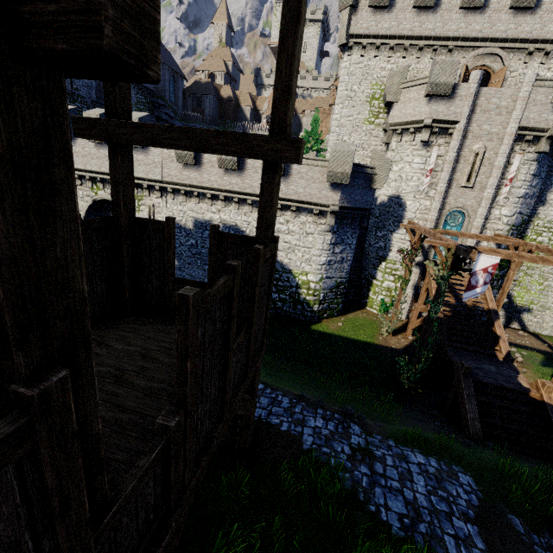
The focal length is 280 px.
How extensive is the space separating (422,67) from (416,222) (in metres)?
11.5

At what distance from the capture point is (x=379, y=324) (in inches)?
840

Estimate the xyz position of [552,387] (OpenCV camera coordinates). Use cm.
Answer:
(1098, 442, 1100)

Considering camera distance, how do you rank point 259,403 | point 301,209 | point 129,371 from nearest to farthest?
point 129,371
point 259,403
point 301,209

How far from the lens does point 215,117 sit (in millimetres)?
58125

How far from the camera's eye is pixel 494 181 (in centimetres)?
1811

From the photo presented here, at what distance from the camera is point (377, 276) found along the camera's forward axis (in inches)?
900

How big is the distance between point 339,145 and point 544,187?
676 inches

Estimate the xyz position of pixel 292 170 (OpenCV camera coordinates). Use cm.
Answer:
(99, -657, 1717)

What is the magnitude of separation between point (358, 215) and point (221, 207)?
937 centimetres

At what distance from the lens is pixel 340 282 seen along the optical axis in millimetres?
20469

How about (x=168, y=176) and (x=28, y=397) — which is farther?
(x=168, y=176)

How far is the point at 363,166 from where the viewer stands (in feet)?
56.0

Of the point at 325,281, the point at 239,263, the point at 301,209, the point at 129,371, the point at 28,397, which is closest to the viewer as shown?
the point at 28,397

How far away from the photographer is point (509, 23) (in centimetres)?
1842

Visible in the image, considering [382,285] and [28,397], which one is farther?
[382,285]

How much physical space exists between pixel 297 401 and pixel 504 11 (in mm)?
27584

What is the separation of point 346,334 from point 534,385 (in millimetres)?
9665

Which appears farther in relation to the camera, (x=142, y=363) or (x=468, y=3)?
(x=468, y=3)

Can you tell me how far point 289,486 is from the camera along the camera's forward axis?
5688mm

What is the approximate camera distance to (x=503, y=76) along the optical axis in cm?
1911

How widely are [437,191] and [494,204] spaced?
3.92m

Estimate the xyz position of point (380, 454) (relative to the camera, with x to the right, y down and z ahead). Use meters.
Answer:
(2.72, 4.65, 7.21)
